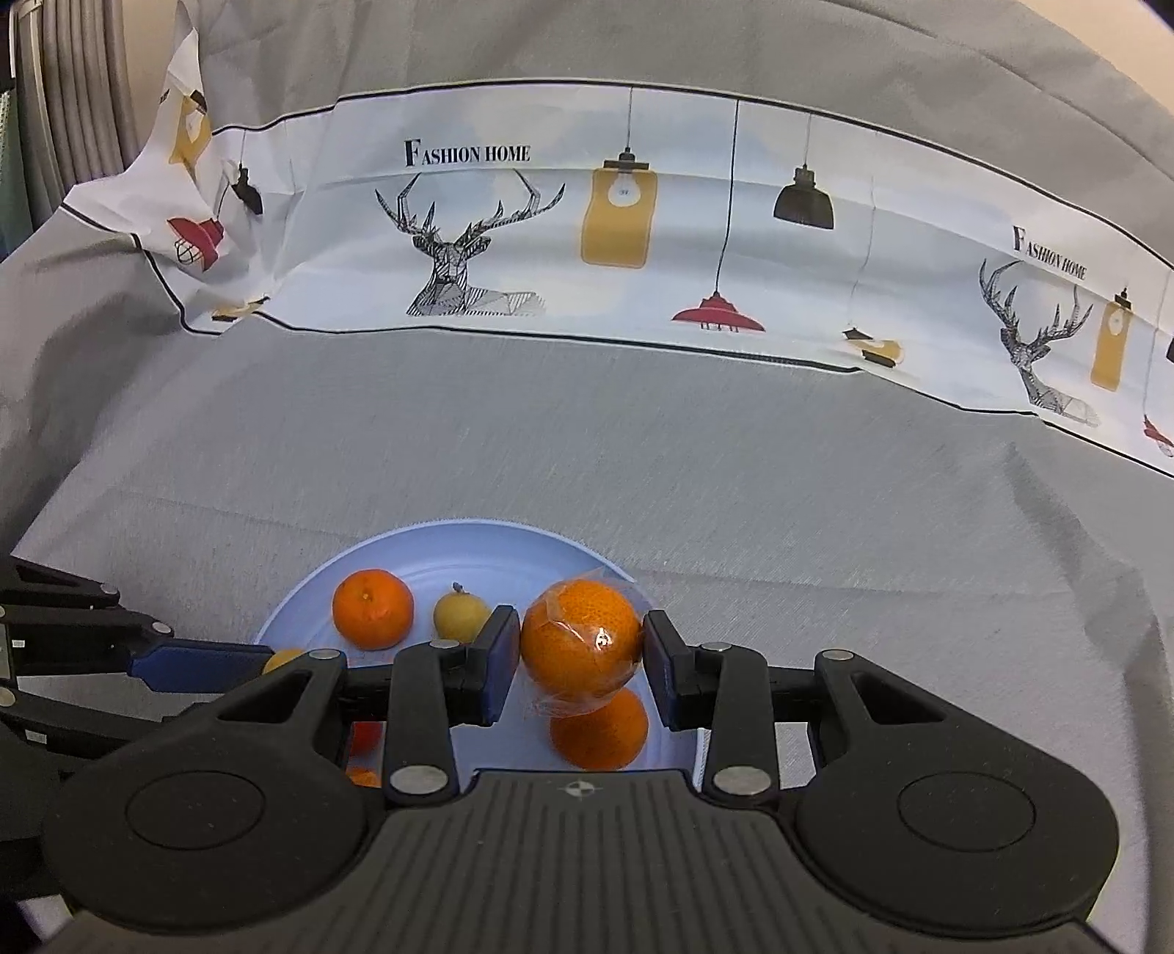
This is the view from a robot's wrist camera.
| the plastic-wrapped orange located at (580, 630) → the blue plate located at (499, 561) length (mm) | 140 |
| breadth of the plastic-wrapped orange located at (580, 630) (mm) | 31 |
| the blue plate z distance from camera (mm) | 267 |
